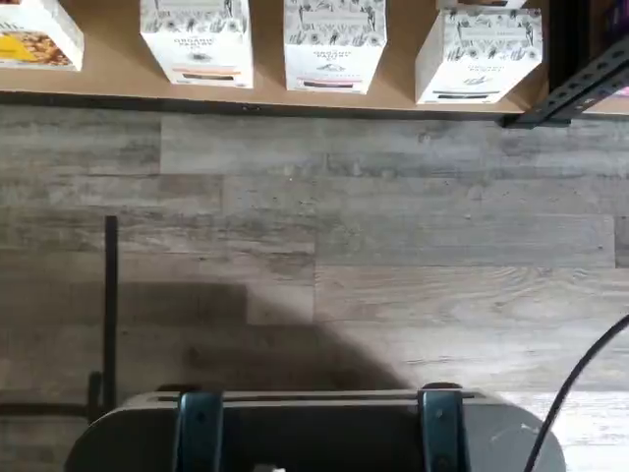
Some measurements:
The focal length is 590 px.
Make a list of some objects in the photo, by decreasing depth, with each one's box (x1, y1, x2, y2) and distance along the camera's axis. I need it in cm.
1. white tea box: [0, 0, 85, 71], 74.5 cm
2. white tea box: [141, 0, 254, 88], 72.1 cm
3. white tea box: [416, 8, 543, 104], 70.7 cm
4. white tea box: [284, 0, 387, 94], 70.4 cm

